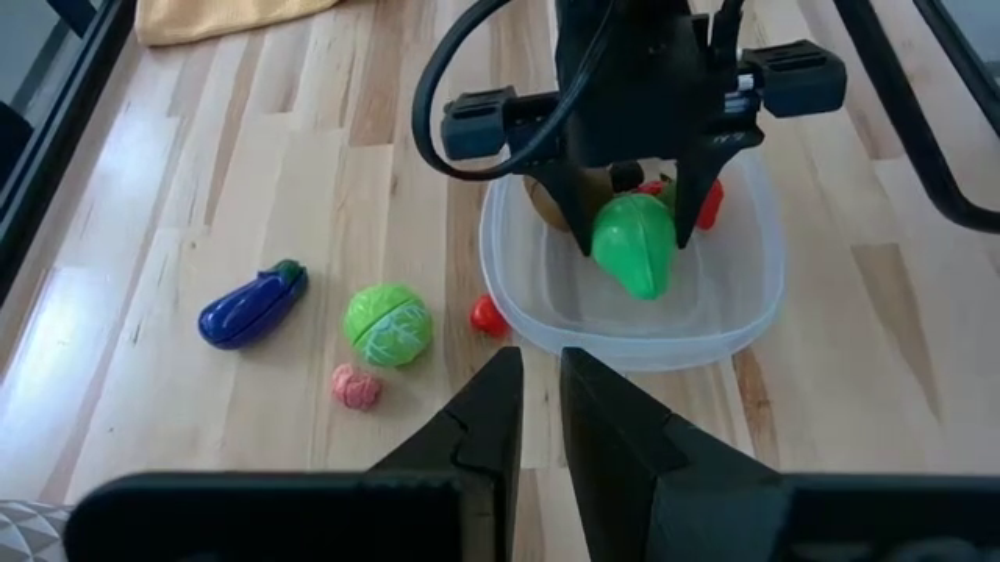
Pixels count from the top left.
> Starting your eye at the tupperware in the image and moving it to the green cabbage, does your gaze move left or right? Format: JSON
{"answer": "left"}
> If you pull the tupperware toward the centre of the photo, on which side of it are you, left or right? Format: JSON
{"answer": "left"}
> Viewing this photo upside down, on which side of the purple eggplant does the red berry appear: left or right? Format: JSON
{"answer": "left"}
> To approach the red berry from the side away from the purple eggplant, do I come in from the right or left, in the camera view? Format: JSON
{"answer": "right"}
